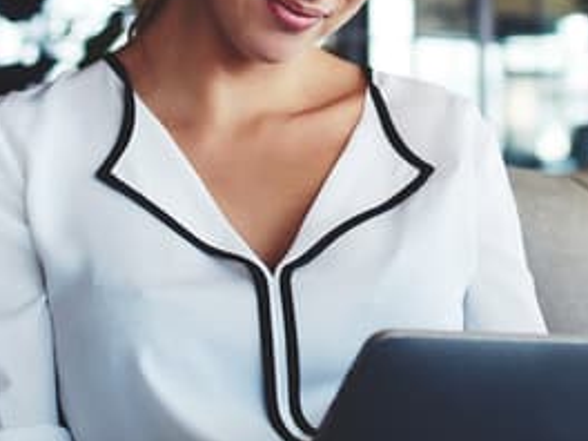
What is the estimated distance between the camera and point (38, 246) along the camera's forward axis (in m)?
1.23

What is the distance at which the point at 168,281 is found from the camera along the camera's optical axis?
1199mm

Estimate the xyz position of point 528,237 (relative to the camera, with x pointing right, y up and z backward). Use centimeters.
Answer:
(25, -2, -170)

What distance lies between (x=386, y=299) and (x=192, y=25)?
0.30 m

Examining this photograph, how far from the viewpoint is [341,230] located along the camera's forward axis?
124 centimetres

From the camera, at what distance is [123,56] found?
1.37m

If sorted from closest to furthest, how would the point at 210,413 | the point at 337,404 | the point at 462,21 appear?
the point at 337,404 < the point at 210,413 < the point at 462,21

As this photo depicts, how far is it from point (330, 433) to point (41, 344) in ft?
1.28

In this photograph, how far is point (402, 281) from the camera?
124cm

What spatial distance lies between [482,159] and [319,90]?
0.50ft

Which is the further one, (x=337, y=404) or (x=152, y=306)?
(x=152, y=306)

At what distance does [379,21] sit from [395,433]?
770 centimetres

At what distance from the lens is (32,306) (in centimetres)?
123

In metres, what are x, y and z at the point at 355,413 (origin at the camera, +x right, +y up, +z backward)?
(0.03, -0.11, -0.89)

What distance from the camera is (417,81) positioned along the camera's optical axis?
54.4 inches

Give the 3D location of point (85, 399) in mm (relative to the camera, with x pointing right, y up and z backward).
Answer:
(-151, -131, -1219)

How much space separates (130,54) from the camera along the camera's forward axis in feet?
4.49

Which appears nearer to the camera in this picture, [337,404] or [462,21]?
[337,404]

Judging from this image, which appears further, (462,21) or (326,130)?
(462,21)

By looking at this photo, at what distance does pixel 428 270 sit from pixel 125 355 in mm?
243

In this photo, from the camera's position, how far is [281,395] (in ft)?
3.90

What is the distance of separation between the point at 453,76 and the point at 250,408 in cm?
792

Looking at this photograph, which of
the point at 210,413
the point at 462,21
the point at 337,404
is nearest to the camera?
the point at 337,404
